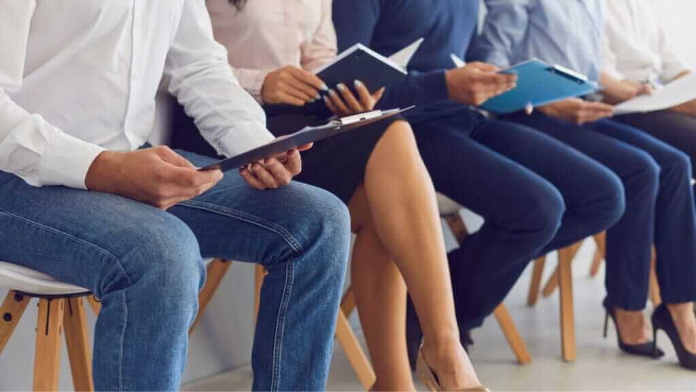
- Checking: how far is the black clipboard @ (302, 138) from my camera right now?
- around 1.85 m
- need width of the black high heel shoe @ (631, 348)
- around 0.07 m
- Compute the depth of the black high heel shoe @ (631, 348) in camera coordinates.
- around 2.85 m
